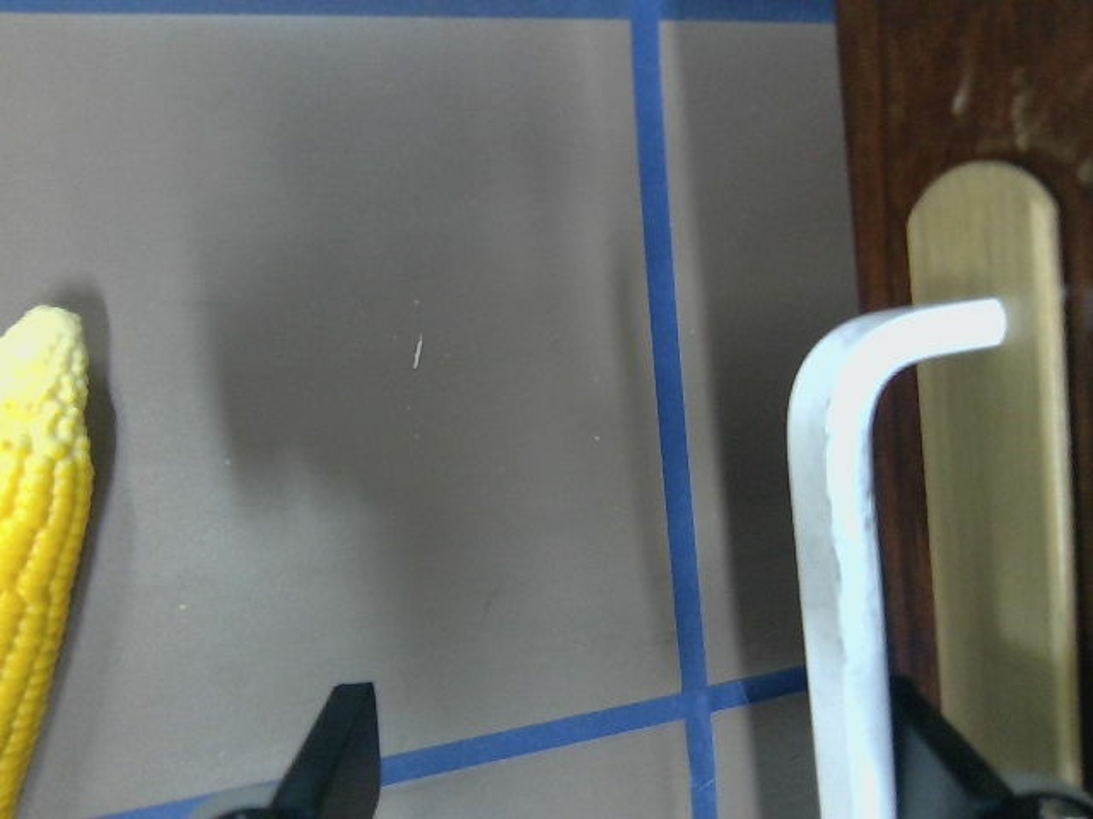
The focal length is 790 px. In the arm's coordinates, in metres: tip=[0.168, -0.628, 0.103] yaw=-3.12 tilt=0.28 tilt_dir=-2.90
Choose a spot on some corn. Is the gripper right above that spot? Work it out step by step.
Corn: pixel (43, 357)
Where the gripper would land: (504, 573)
Error right in the image: about -0.121 m
Error up in the image: about 0.073 m
Image right, in the arm's axes = (cos(yaw), sin(yaw)) = (cos(-3.12), sin(-3.12)) = (-1.000, -0.022)
Image up, in the arm's axes = (-sin(yaw), cos(yaw)) = (0.022, -1.000)
Move = error right * image right + error up * image up = -0.121 * (-1.000, -0.022) + 0.073 * (0.022, -1.000) = (0.123, -0.070) m
Goal = tip + move = (0.168, -0.628) + (0.123, -0.070) = (0.291, -0.698) m
Distance to move = sqrt(0.123^2 + (-0.070)^2) = 0.142 m
Lined up (within 0.02 m)? 0.142 >= 0.02, so no
